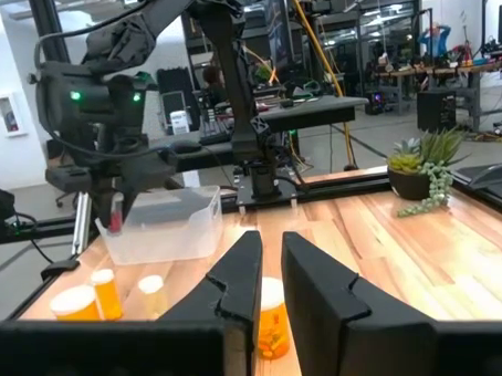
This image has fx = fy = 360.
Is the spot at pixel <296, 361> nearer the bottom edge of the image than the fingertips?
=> Yes.
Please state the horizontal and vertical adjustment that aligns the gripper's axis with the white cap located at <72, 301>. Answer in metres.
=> Left 0.19 metres and down 0.20 metres.
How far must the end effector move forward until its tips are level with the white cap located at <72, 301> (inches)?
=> 9 inches.
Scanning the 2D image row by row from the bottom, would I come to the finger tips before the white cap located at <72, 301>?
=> No.
